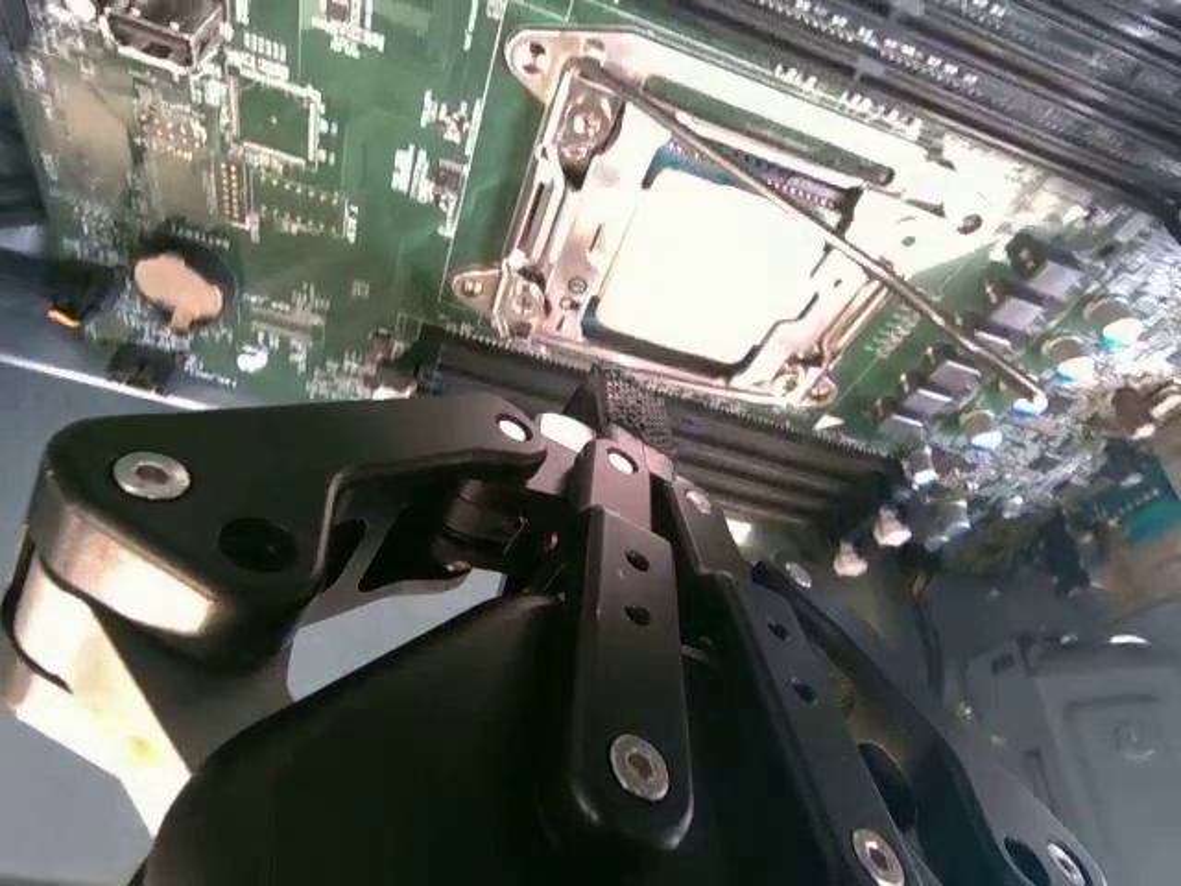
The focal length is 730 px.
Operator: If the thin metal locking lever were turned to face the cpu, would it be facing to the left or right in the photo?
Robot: left
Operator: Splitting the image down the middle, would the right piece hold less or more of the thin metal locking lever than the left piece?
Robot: more
